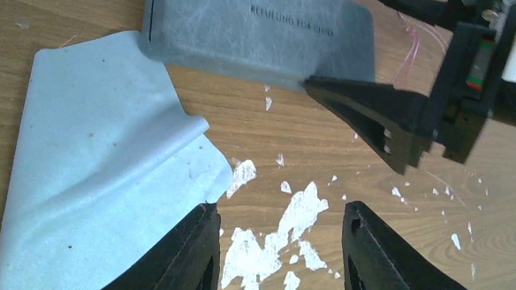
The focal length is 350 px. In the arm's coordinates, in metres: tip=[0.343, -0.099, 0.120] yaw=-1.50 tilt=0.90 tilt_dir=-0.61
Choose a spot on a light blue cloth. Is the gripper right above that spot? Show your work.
Light blue cloth: pixel (114, 163)
Spot straight below the gripper: (152, 202)
Error right in the picture: about -0.022 m
Error up in the picture: about 0.020 m
Picture right, in the arm's axes = (cos(yaw), sin(yaw)) = (cos(-1.50), sin(-1.50)) = (0.071, -0.997)
Picture up, in the arm's axes = (-sin(yaw), cos(yaw)) = (0.997, 0.071)
Move = error right * picture right + error up * picture up = -0.022 * (0.071, -0.997) + 0.020 * (0.997, 0.071) = (0.018, 0.023) m
Target = tip + move = (0.343, -0.099) + (0.018, 0.023) = (0.361, -0.076) m
Length of the move = sqrt(0.018^2 + 0.023^2) = 0.029 m
Lined up (within 0.02 m)? 0.029 >= 0.02, so no
